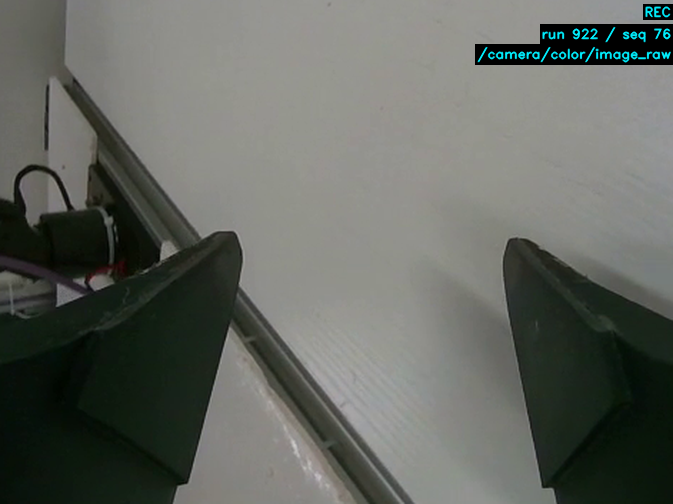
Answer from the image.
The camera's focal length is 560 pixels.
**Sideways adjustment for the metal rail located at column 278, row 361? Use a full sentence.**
The side offset from the fingertips to the metal rail located at column 278, row 361 works out to 2.5 in left.

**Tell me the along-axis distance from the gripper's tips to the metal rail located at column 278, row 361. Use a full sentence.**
In the pointing direction, the distance still to close between the jaws and the metal rail located at column 278, row 361 is 1.9 in.

